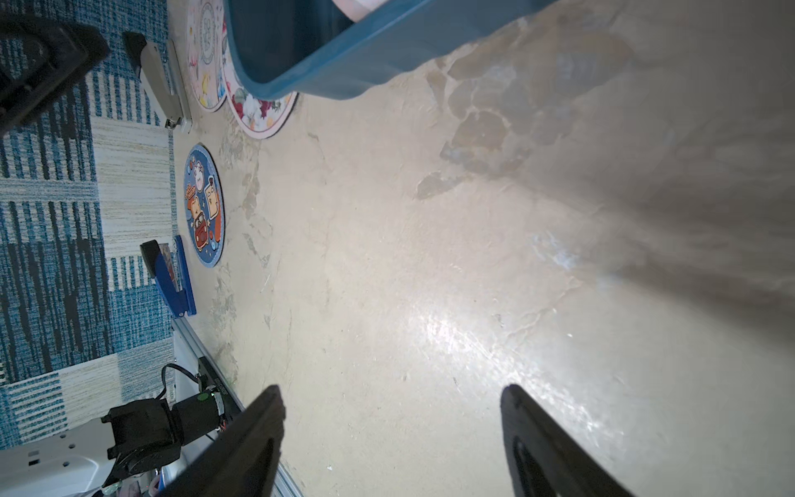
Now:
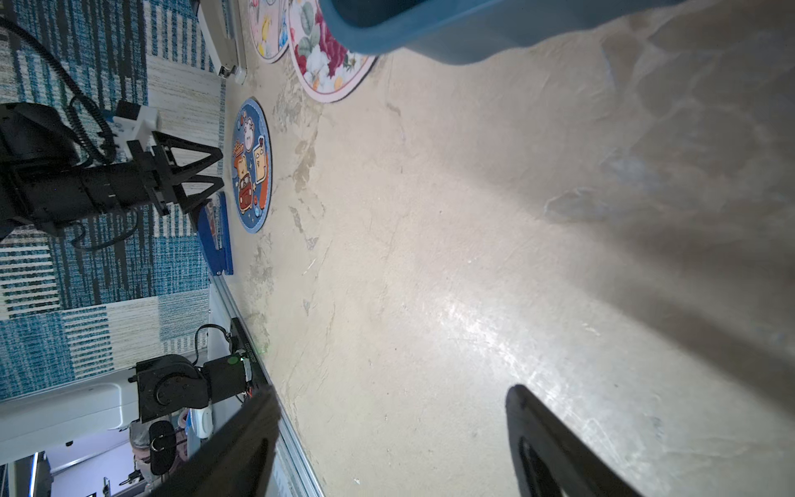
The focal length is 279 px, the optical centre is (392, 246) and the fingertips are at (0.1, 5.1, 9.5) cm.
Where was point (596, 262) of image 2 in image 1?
[449, 219]
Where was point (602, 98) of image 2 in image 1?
[432, 111]
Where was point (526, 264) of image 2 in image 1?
[413, 232]
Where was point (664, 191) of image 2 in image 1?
[471, 164]
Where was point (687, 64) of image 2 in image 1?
[467, 86]
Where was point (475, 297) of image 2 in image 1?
[388, 267]
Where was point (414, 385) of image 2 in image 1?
[359, 355]
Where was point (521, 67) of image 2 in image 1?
[387, 96]
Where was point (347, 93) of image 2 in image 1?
[277, 129]
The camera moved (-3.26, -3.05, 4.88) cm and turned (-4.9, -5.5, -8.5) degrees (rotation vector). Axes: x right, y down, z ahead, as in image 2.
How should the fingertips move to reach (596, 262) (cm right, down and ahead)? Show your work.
In image 1: (449, 219)
Lens distortion: small
With the camera's turn undone = (449, 219) rotated by (4.9, 5.5, 8.5) degrees = (484, 205)
Disparity in x = 484 - 596 = -112 px
Pixels from centre = 484 - 392 = 92 px
Depth = (focal length * move right - pixels from centre * move ahead) / disparity = (279 * (-3.26) - 92 * 4.88) / (-112) = (-909.54 - 448.96) / (-112) = -1358.5 / (-112) = 12.1 cm
Right of the camera = (x - centre x) * depth / focal length = (596 - 392) * 12.1 / 279 = 8.8 cm
Down from the camera = (y - centre y) * depth / focal length = (262 - 246) * 12.1 / 279 = 0.7 cm
From the fingertips = (right, down, depth) - fingertips = (8.8, 0.7, 12.1) - (0.1, 5.1, 9.5) = (8.7, -4.4, 2.6) cm
Would the fingertips close on that exact spot? no
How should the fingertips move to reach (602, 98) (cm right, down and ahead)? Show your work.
In image 1: (432, 111)
Lens distortion: small
With the camera's turn undone = (432, 111) rotated by (4.9, 5.5, 8.5) degrees = (485, 87)
Disparity in x = 485 - 602 = -117 px
Pixels from centre = 485 - 392 = 93 px
Depth = (focal length * move right - pixels from centre * move ahead) / disparity = (279 * (-3.26) - 93 * 4.88) / (-117) = (-909.54 - 453.84) / (-117) = -1363.38 / (-117) = 11.7 cm
Right of the camera ≈ 8.9 cm
Down from the camera ≈ -5.9 cm
From the fingertips = (right, down, depth) - fingertips = (8.9, -5.9, 11.7) - (0.1, 5.1, 9.5) = (8.8, -11.0, 2.2) cm
Would the fingertips close on that exact spot? no
